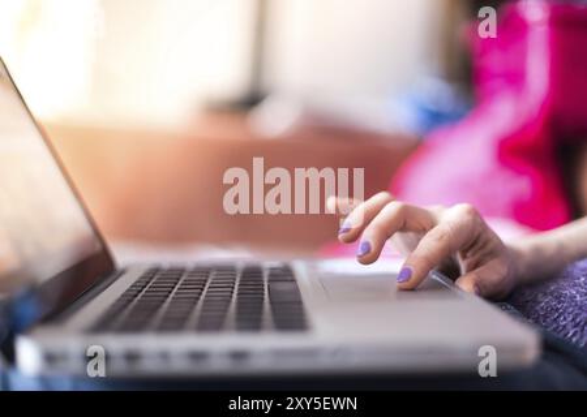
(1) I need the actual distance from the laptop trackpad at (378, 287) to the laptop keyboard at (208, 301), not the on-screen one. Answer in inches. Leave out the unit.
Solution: 4
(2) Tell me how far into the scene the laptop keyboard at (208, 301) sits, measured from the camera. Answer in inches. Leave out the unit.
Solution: 26
